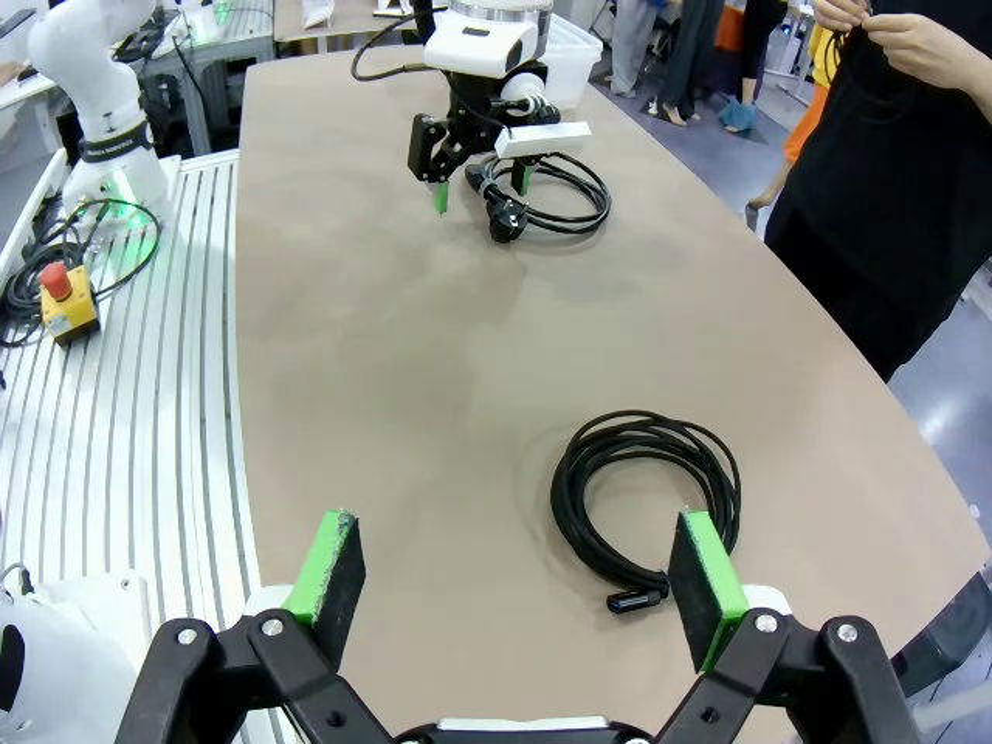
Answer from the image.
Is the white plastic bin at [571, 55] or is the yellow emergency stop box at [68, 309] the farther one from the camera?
Of the two, the white plastic bin at [571, 55] and the yellow emergency stop box at [68, 309], the farther is the white plastic bin.
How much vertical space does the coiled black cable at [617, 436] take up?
In this pose, the height of the coiled black cable at [617, 436] is 2 centimeters.
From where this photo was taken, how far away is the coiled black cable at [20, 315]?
The coiled black cable at [20, 315] lies at roughly 61 centimeters from the camera.
